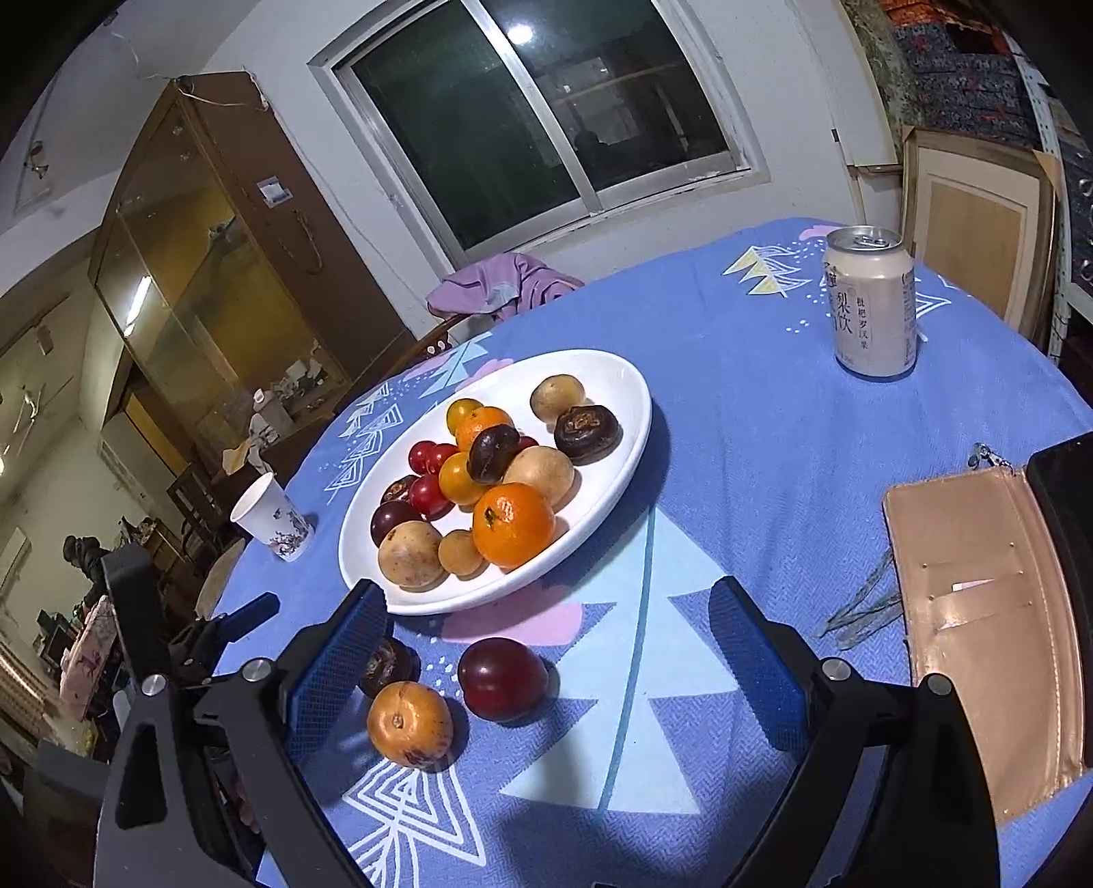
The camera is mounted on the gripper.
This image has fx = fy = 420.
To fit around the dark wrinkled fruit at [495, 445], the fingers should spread 0.025 metres.
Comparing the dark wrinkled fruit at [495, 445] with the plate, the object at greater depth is the plate.
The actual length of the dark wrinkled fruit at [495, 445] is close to 0.040 metres.
